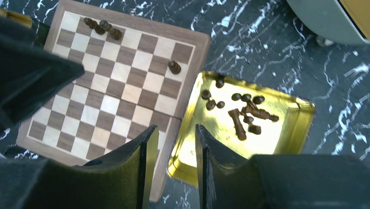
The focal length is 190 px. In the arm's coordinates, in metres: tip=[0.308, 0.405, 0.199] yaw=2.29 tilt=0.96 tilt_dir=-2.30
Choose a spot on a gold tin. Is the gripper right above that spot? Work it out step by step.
Gold tin: pixel (183, 161)
Spot straight below the gripper: (196, 124)
Error right in the picture ~ -0.025 m
Error up in the picture ~ -0.065 m
Picture right, in the arm's axes = (cos(yaw), sin(yaw)) = (cos(2.29), sin(2.29)) = (-0.659, 0.752)
Picture up, in the arm's axes = (-sin(yaw), cos(yaw)) = (-0.752, -0.659)
Move = error right * picture right + error up * picture up = -0.025 * (-0.659, 0.752) + (-0.065) * (-0.752, -0.659) = (0.065, 0.024) m
Target = tip + move = (0.308, 0.405) + (0.065, 0.024) = (0.373, 0.429) m
Distance to move = sqrt(0.065**2 + 0.024**2) = 0.069 m
Lined up (within 0.02 m)? 0.069 >= 0.02, so no
